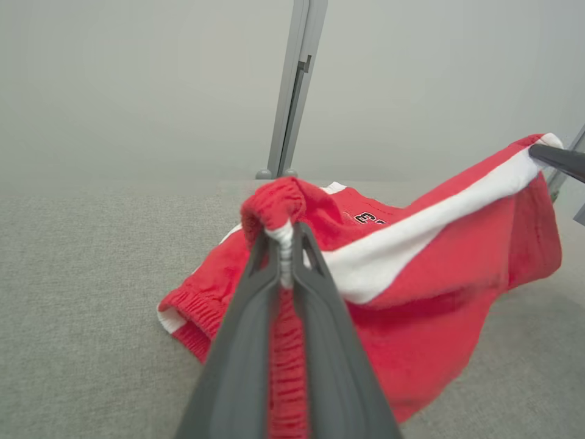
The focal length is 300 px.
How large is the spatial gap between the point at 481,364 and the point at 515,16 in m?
0.838

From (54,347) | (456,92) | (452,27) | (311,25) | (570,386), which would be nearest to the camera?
(54,347)

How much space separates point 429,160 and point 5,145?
981 millimetres

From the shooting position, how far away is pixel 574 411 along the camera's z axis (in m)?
0.209

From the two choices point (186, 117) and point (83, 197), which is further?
point (186, 117)

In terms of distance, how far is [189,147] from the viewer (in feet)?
2.067

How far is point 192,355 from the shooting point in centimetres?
18.7

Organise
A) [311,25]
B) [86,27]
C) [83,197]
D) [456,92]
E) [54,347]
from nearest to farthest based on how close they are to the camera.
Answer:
[54,347] → [83,197] → [86,27] → [311,25] → [456,92]

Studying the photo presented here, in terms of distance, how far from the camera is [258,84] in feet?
1.958

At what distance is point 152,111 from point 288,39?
0.976 ft

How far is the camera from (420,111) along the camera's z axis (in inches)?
29.68

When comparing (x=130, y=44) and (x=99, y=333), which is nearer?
(x=99, y=333)

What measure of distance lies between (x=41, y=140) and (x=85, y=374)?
0.562 metres

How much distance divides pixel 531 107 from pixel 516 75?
146mm

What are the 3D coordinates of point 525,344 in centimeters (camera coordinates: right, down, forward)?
(19.7, 10.6, 24.8)

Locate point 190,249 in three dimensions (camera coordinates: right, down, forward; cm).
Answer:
(-8.9, 2.6, 26.2)

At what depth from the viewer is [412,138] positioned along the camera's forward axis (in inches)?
31.38

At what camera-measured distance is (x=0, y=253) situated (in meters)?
0.223

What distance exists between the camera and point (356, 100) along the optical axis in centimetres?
68.6

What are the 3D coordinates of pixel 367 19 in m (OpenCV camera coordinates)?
(0.150, -0.404, 0.587)

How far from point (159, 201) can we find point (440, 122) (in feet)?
2.485

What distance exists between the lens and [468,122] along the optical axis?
819 mm

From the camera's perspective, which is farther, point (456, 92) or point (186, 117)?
point (456, 92)
